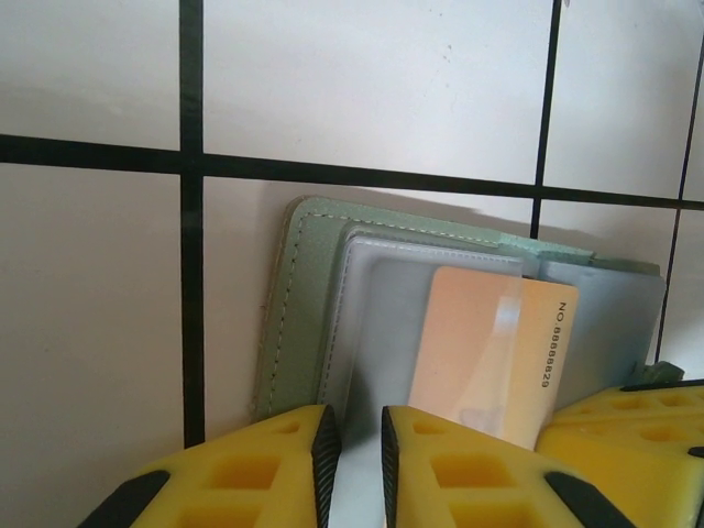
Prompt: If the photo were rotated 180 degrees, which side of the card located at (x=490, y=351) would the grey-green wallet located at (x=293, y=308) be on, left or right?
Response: Right.

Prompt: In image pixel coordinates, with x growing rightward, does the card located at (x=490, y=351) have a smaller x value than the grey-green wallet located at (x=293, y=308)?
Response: No.

